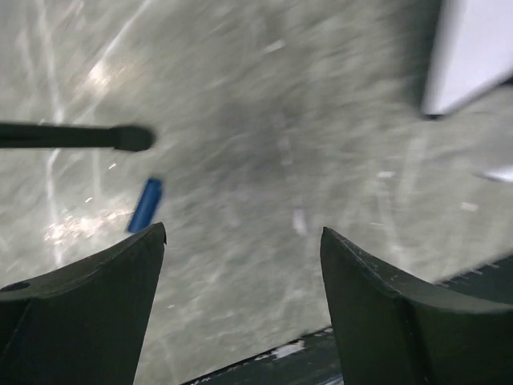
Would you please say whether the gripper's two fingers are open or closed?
Open, with a gap between them
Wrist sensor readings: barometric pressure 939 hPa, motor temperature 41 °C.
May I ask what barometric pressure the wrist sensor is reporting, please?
939 hPa
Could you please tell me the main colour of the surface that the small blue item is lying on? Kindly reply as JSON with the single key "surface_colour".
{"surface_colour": "grey"}
Lateral offset direction of the small blue cap at (144,204) relative to the TCP: left or right? Reply in plain English.
Pretty sure it's left.
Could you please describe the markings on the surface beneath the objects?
It has a mottled, marble-like look with pale streaks and patches.
